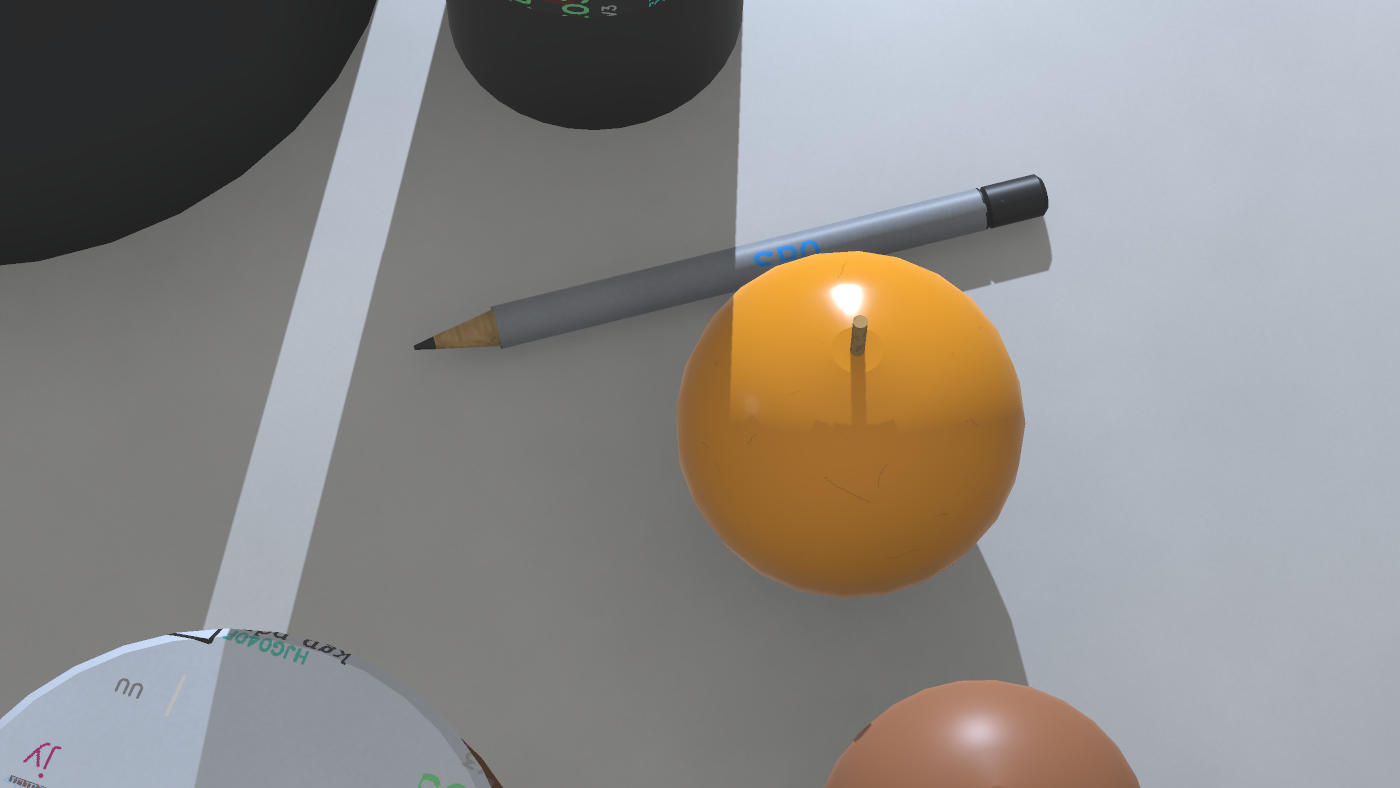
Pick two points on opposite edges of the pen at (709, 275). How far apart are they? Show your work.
Physical size ≈ 12.5 cm
Edge pixels: (414, 347), (1046, 193)
Apparent size = √((1046 − 414)² + (347 − 193)²) = 650 px
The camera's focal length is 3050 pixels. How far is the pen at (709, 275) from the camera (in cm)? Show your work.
Distance = focal length × physical size / apparent size = 3050 × 12.5 / 650 = 58.7 cm
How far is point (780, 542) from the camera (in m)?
0.524
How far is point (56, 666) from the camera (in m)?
0.553
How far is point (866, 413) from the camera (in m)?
0.514
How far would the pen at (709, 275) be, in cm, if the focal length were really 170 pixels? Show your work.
Distance = focal length × physical size / apparent size = 170 × 12.5 / 650 = 3.3 cm
